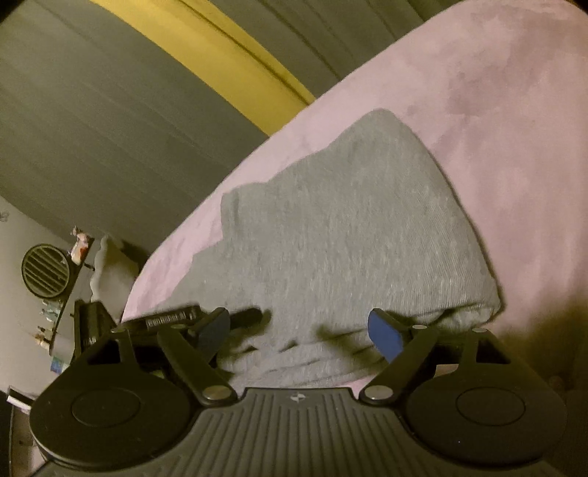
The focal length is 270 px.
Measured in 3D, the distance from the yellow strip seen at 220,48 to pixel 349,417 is 119.5 cm.
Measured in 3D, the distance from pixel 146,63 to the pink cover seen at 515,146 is 128.2 cm.
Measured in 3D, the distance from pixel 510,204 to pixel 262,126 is 113.7 cm.
